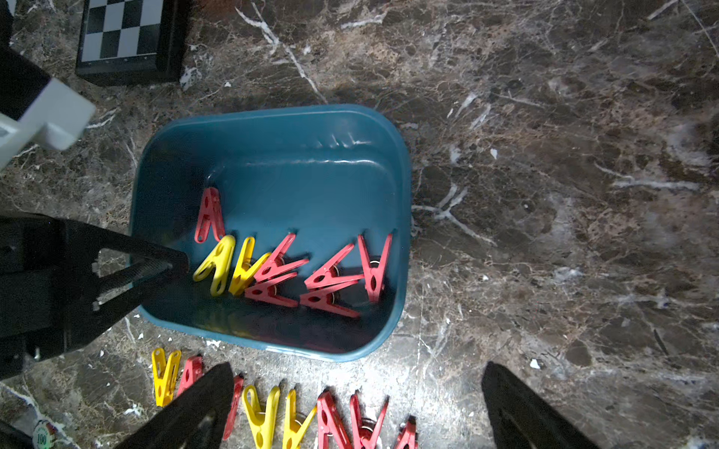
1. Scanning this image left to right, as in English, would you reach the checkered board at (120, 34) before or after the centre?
before
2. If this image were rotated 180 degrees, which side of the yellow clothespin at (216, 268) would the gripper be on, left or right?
left
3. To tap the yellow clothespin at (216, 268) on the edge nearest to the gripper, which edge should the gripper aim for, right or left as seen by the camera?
right
